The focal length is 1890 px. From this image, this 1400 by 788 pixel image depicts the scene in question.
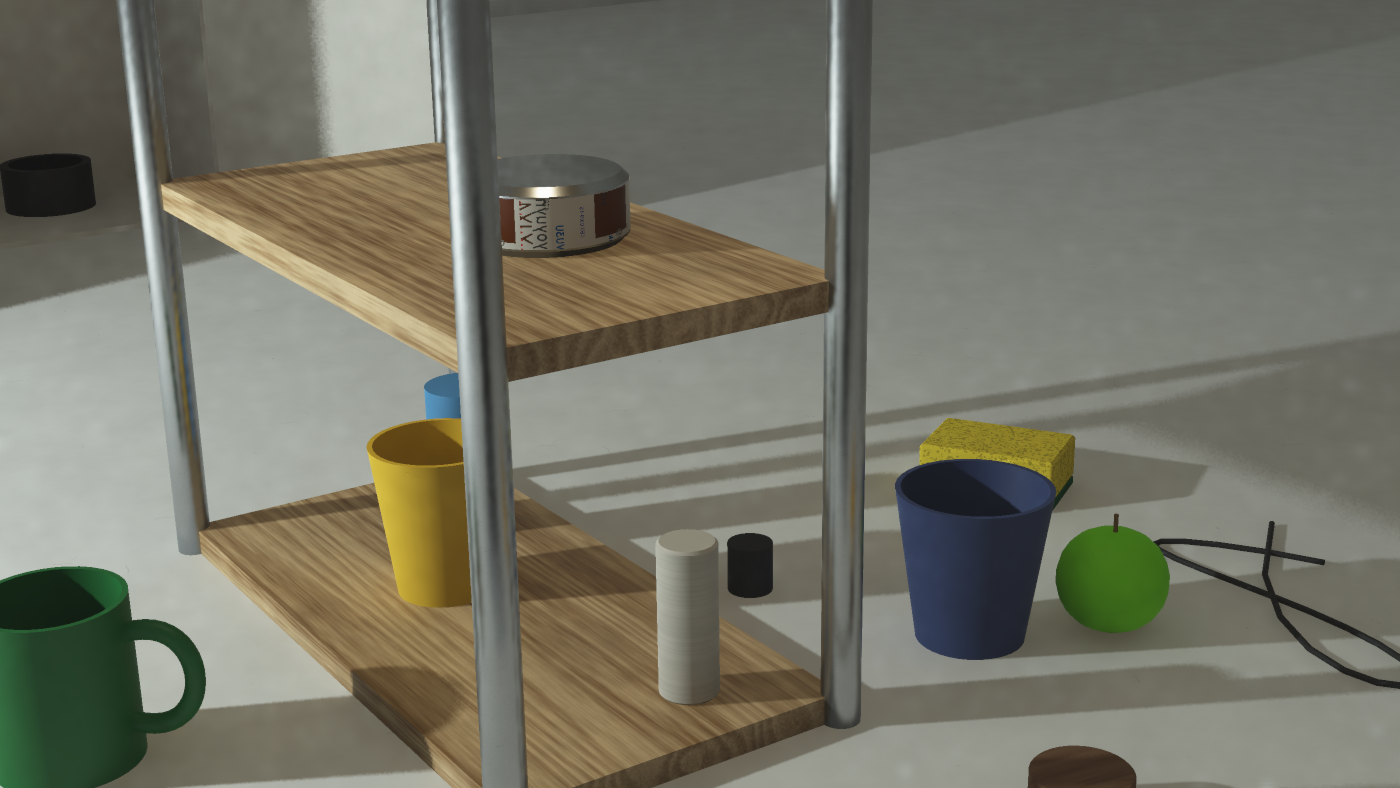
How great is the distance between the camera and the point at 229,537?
1.14 m

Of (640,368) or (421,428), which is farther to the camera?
(640,368)

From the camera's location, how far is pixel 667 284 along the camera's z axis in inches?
34.26

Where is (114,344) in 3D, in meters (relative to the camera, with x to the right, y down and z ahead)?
(-0.486, -0.041, 1.566)

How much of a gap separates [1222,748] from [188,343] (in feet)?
2.06

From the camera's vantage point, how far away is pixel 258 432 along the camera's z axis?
1.36 m

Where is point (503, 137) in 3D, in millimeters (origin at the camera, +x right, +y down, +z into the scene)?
(-246, -321, 2361)

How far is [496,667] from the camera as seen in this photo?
0.81 m

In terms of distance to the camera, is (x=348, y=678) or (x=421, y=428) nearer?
(x=348, y=678)

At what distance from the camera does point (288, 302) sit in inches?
66.03

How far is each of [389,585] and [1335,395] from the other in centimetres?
73.9

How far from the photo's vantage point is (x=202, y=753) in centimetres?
93.0

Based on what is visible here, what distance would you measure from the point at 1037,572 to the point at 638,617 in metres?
0.22

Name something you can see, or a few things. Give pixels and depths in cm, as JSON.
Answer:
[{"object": "mug", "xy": [79, 679], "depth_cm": 88.1}, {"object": "cup", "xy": [424, 509], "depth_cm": 102.0}]

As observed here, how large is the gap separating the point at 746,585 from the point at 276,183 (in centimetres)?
35.5

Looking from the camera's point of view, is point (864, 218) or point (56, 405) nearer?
point (864, 218)

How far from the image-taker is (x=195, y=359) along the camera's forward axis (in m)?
1.52

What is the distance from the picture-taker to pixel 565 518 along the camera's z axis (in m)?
1.20
